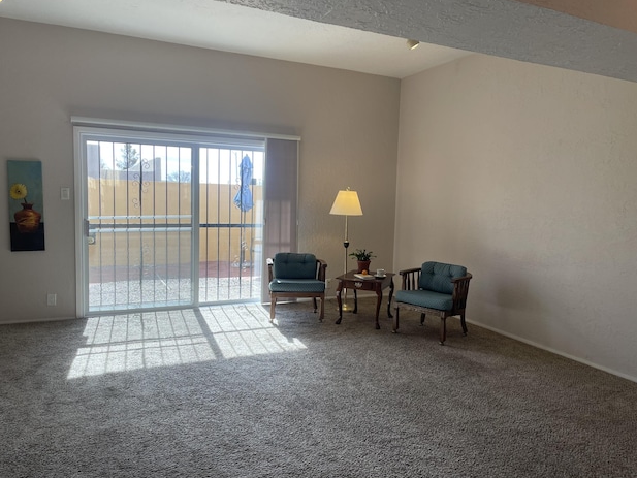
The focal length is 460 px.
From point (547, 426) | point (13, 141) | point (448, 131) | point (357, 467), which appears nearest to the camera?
point (357, 467)

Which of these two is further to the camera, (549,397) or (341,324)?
(341,324)

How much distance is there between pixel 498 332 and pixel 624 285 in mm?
1422

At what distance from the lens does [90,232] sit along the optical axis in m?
5.04

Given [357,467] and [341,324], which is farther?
[341,324]

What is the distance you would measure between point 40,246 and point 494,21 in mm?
4703

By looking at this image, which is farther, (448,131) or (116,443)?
(448,131)

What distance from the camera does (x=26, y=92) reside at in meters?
4.62

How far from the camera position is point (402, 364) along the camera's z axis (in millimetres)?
3885

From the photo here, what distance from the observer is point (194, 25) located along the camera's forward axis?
4569mm

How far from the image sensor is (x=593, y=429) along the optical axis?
113 inches

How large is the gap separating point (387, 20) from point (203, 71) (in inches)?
148

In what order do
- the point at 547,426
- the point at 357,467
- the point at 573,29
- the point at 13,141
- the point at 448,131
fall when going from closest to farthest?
the point at 573,29
the point at 357,467
the point at 547,426
the point at 13,141
the point at 448,131

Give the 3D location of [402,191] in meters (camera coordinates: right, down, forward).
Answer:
(1.17, -0.67, 6.46)

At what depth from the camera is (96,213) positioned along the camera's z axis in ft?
16.6

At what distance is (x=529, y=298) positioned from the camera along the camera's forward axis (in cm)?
458

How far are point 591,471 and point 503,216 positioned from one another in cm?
288

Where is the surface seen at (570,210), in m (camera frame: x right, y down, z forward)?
(2.28, -0.26, 4.15)

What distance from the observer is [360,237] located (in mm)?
6418

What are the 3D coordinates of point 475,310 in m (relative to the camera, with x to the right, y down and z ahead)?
(1.80, 0.81, 5.25)

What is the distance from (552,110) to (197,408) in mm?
3975

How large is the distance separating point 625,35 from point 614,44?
4.8 inches

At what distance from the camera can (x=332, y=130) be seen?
240 inches
